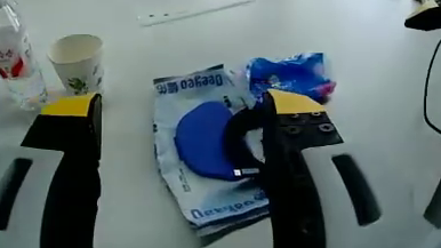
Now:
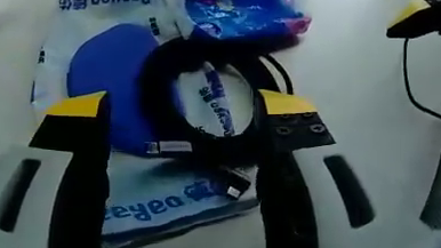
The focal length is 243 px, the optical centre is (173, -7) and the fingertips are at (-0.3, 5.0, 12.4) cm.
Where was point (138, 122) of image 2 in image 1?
[225, 161]
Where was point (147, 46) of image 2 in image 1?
[226, 116]
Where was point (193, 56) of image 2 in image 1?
[256, 119]
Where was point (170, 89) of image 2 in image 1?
[241, 142]
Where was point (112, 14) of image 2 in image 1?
[197, 95]
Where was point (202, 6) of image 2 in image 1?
[259, 85]
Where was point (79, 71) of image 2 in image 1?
[182, 135]
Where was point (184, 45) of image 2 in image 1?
[249, 112]
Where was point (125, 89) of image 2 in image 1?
[215, 144]
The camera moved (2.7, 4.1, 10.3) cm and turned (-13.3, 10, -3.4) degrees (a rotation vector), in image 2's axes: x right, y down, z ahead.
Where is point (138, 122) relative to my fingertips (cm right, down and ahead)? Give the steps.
Same point in image 1: (225, 161)
Lens distortion: too large to triangulate
Depth by eye ≈ 13.1 cm
Right of the camera ≈ -2.1 cm
Down from the camera ≈ 7.8 cm
From the fingertips = (right, down, depth) - fingertips = (-2.1, 7.8, 13.1) - (-0.3, 5.0, 12.4) = (-1.8, 2.8, 0.7) cm
Would closing now pinch that exact spot? no
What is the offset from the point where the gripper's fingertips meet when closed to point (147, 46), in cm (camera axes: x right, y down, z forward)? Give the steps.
Same point in image 1: (226, 116)
Lens distortion: too large to triangulate
Depth by eye ≈ 18.7 cm
Right of the camera = (x - centre x) * depth / focal length = (147 - 173) * 18.7 / 243 = -2.0 cm
Down from the camera = (y - centre y) * depth / focal length = (46 - (-7)) * 18.7 / 243 = 4.1 cm
From the fingertips = (right, down, depth) - fingertips = (-2.0, 4.1, 18.7) - (-0.3, 5.0, 12.4) = (-1.7, -0.9, 6.3) cm
Would closing now pinch that exact spot? no
